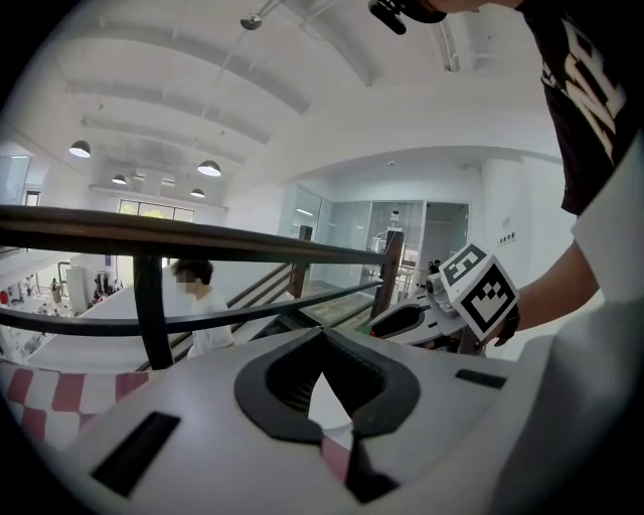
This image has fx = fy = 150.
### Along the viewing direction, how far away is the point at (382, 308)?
Approximately 56.3 in

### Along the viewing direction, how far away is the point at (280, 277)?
Approximately 84.3 in

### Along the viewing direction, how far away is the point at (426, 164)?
Approximately 99.1 in

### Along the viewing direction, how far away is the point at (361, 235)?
Approximately 147.1 in

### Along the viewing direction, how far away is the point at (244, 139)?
Approximately 125.7 in

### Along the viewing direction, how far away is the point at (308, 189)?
Approximately 142.8 in

